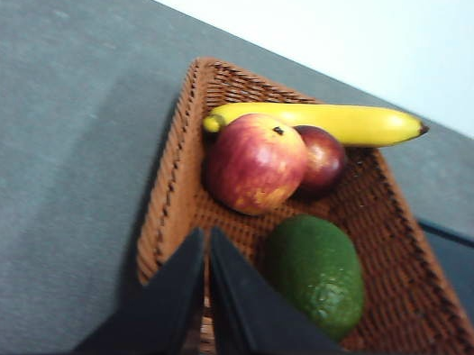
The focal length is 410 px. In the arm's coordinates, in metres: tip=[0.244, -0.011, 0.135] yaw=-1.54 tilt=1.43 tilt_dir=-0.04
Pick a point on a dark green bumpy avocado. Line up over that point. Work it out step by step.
Dark green bumpy avocado: pixel (313, 274)
Going straight down, the gripper lands: below the image
Offset right in the image ≈ 0.086 m
Offset up in the image ≈ 0.066 m
Image right, in the arm's axes = (cos(yaw), sin(yaw)) = (cos(-1.54), sin(-1.54)) = (0.031, -1.000)
Image up, in the arm's axes = (-sin(yaw), cos(yaw)) = (1.000, 0.031)
Move = offset right * image right + offset up * image up = 0.086 * (0.031, -1.000) + 0.066 * (1.000, 0.031) = (0.069, -0.084) m
New position = tip + move = (0.244, -0.011) + (0.069, -0.084) = (0.313, -0.095) m
Length of the move = sqrt(0.069^2 + (-0.084)^2) = 0.109 m
Lined up before the move (within 0.02 m)? 0.109 >= 0.02, so no
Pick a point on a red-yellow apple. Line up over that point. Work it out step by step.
Red-yellow apple: pixel (255, 163)
Going straight down, the gripper lands: below the image
Offset right in the image ≈ 0.053 m
Offset up in the image ≈ 0.139 m
Image right, in the arm's axes = (cos(yaw), sin(yaw)) = (cos(-1.54), sin(-1.54)) = (0.031, -1.000)
Image up, in the arm's axes = (-sin(yaw), cos(yaw)) = (1.000, 0.031)
Move = offset right * image right + offset up * image up = 0.053 * (0.031, -1.000) + 0.139 * (1.000, 0.031) = (0.141, -0.049) m
New position = tip + move = (0.244, -0.011) + (0.141, -0.049) = (0.385, -0.060) m
Length of the move = sqrt(0.141^2 + (-0.049)^2) = 0.149 m
Lined up before the move (within 0.02 m)? 0.149 >= 0.02, so no
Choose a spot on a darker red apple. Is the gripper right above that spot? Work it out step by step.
Darker red apple: pixel (322, 159)
Going straight down, the gripper lands: below the image
Offset right in the image ≈ 0.118 m
Offset up in the image ≈ 0.183 m
Image right, in the arm's axes = (cos(yaw), sin(yaw)) = (cos(-1.54), sin(-1.54)) = (0.031, -1.000)
Image up, in the arm's axes = (-sin(yaw), cos(yaw)) = (1.000, 0.031)
Move = offset right * image right + offset up * image up = 0.118 * (0.031, -1.000) + 0.183 * (1.000, 0.031) = (0.187, -0.112) m
New position = tip + move = (0.244, -0.011) + (0.187, -0.112) = (0.431, -0.123) m
Length of the move = sqrt(0.187^2 + (-0.112)^2) = 0.218 m
Lined up (within 0.02 m)? 0.218 >= 0.02, so no
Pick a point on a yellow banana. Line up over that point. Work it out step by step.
Yellow banana: pixel (316, 122)
Going straight down, the gripper lands: below the image
Offset right in the image ≈ 0.123 m
Offset up in the image ≈ 0.236 m
Image right, in the arm's axes = (cos(yaw), sin(yaw)) = (cos(-1.54), sin(-1.54)) = (0.031, -1.000)
Image up, in the arm's axes = (-sin(yaw), cos(yaw)) = (1.000, 0.031)
Move = offset right * image right + offset up * image up = 0.123 * (0.031, -1.000) + 0.236 * (1.000, 0.031) = (0.240, -0.116) m
New position = tip + move = (0.244, -0.011) + (0.240, -0.116) = (0.484, -0.127) m
Length of the move = sqrt(0.240^2 + (-0.116)^2) = 0.267 m
Lined up before the move (within 0.02 m)? 0.267 >= 0.02, so no
